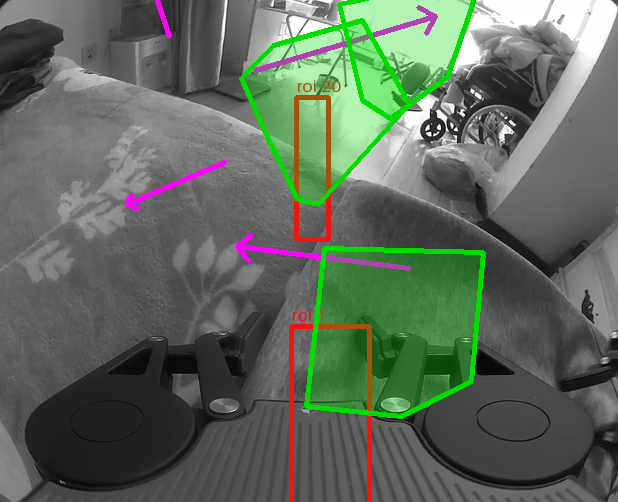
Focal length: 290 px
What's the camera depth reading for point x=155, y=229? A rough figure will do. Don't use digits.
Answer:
Eighteen centimetres.
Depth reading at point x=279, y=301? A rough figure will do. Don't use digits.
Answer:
Seventeen centimetres.
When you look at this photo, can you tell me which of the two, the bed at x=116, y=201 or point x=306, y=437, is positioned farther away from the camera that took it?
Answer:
The bed at x=116, y=201.
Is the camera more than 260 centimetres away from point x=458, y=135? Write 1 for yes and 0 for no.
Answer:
0
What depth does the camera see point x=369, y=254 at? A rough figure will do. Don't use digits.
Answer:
Twenty centimetres.
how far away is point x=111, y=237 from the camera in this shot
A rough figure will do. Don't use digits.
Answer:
Sixteen centimetres.
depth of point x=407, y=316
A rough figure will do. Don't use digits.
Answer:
Eighteen centimetres.
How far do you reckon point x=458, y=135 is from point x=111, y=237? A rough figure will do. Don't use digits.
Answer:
One hundred fifty-two centimetres.
